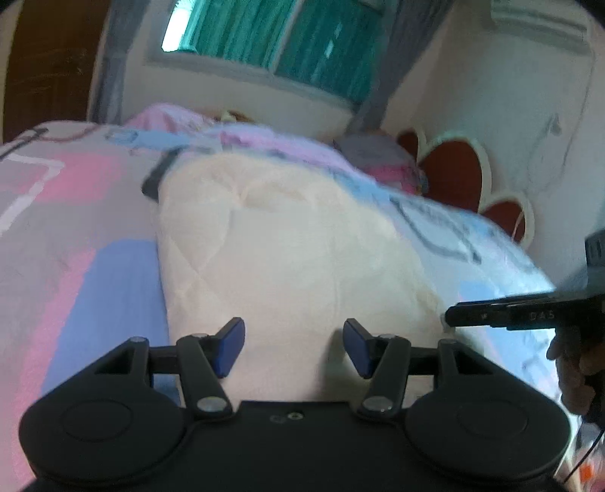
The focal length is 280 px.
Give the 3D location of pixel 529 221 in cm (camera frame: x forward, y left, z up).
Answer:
(114.3, -119.0, 20.7)

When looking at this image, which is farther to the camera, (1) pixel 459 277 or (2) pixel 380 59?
(2) pixel 380 59

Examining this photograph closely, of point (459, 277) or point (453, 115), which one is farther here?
point (453, 115)

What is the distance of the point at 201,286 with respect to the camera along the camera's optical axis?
0.538 ft

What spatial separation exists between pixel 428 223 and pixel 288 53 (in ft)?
5.352

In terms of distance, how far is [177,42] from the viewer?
50.78 inches

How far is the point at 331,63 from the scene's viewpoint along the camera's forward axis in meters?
1.677

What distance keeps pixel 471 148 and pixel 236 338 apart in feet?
6.195

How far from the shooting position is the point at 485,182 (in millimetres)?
1396

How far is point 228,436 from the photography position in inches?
1.96

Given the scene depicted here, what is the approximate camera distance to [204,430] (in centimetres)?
5.1

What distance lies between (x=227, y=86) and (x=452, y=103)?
1610 mm

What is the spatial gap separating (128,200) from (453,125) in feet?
6.843

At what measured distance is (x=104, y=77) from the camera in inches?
43.68

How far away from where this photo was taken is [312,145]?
924mm

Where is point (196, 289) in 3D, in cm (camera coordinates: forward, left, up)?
(16.2, 6.7, -1.8)

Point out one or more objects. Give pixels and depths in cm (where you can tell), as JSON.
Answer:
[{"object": "heart-shaped headboard", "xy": [454, 174], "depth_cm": 159.1}, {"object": "patterned bedspread", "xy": [68, 242], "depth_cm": 17.9}, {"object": "large cream garment", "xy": [287, 257]}]

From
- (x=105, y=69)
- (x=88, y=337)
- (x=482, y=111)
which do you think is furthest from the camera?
(x=482, y=111)
